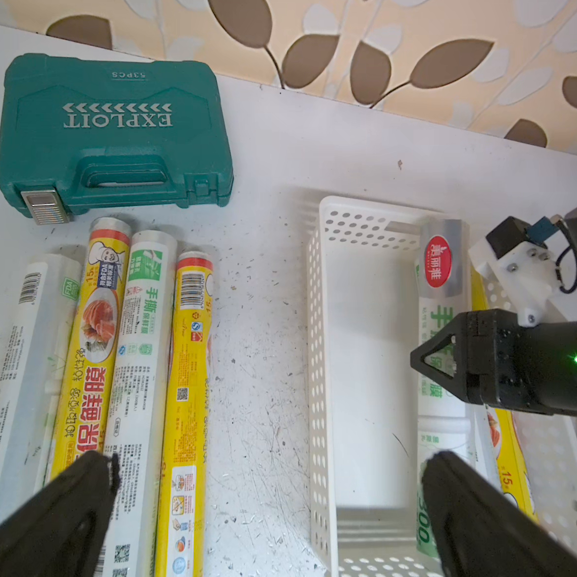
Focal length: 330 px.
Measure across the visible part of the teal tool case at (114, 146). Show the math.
Real span ≈ 18.2 cm
Endpoints: (112, 207), (119, 61)
Span in the image = √((119 − 112)² + (207 − 61)²) = 146 px
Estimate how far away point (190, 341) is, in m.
0.318
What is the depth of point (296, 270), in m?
0.417
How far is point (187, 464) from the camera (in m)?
0.282
